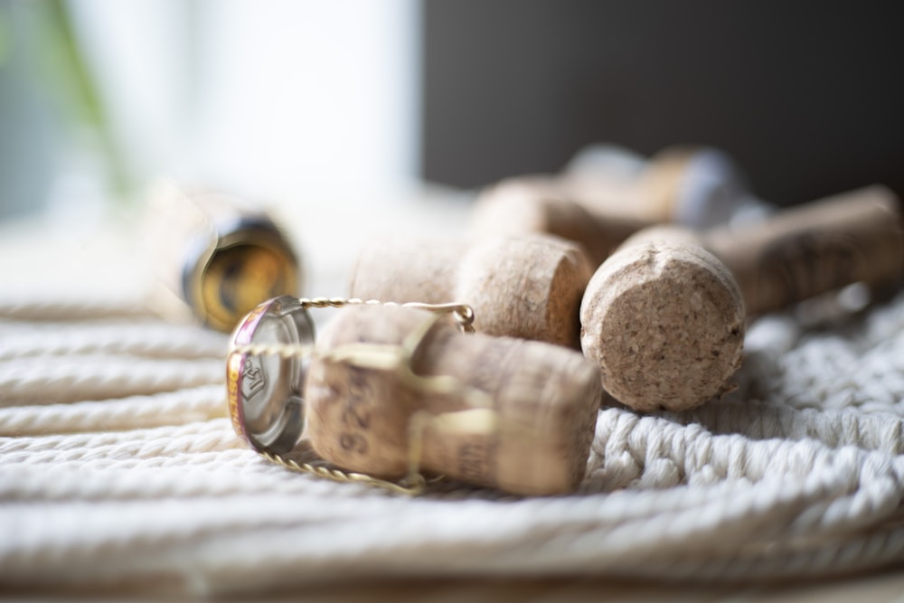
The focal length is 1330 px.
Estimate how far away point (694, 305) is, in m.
0.220
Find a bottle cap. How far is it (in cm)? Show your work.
Position in the image: (269, 375)
Opposite edges: (264, 451), (277, 297)
Apparent size = √((277 - 264)² + (451 - 297)²) = 155 px
True size ≈ 2.6 cm
Depth = focal length × true size / apparent size = 1330 × 2.6 / 155 = 22.3 cm
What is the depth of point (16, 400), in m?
0.244
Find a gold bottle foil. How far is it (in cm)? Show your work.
Position in the image: (218, 253)
Opposite edges: (149, 208), (296, 295)
Apparent size = √((296 - 149)² + (295 - 208)²) = 171 px
True size ≈ 3.6 cm
Depth = focal length × true size / apparent size = 1330 × 3.6 / 171 = 28.0 cm
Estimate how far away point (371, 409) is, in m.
0.206
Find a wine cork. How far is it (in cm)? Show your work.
Position in the image: (451, 419)
Opposite edges: (307, 381), (592, 428)
Apparent size = √((592 - 307)² + (428 - 381)²) = 289 px
True size ≈ 4.5 cm
Depth = focal length × true size / apparent size = 1330 × 4.5 / 289 = 20.7 cm
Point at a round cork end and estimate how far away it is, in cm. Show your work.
Position in the image: (663, 325)
Opposite edges: (644, 242), (682, 409)
Apparent size = √((682 - 644)² + (409 - 242)²) = 171 px
True size ≈ 2.8 cm
Depth = focal length × true size / apparent size = 1330 × 2.8 / 171 = 21.8 cm
